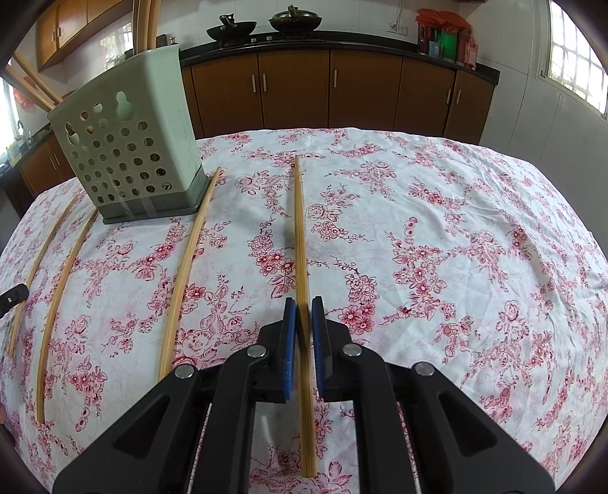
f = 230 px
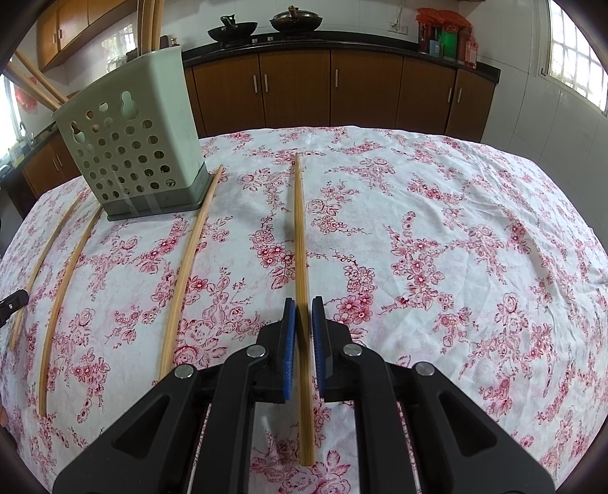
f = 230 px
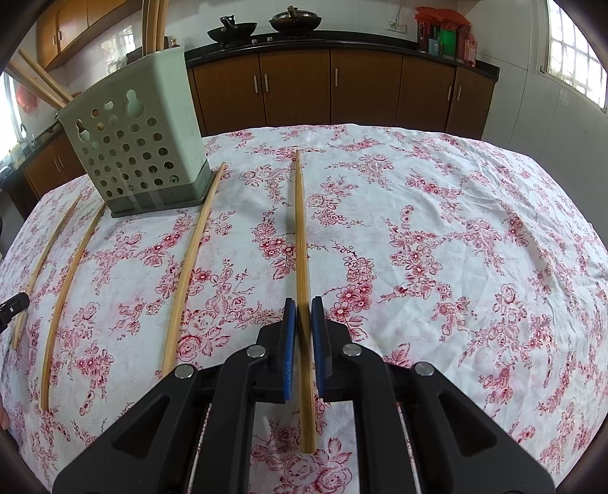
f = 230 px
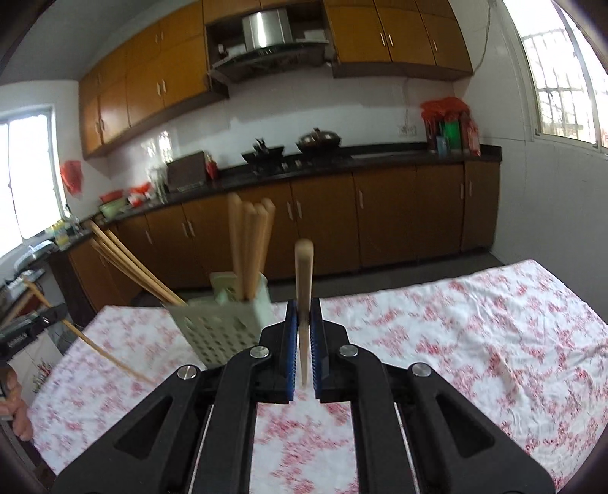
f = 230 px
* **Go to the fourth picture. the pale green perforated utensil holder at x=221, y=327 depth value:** 26.2 cm
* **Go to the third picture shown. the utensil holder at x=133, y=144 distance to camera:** 14.5 cm
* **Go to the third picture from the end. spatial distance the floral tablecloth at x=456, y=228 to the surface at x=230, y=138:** 29.7 cm
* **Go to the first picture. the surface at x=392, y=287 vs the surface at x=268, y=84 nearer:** the surface at x=392, y=287
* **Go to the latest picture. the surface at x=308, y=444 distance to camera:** 19.5 cm
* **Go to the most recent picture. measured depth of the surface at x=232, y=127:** 174.5 cm
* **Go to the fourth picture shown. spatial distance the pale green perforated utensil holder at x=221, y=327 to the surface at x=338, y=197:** 124.0 cm
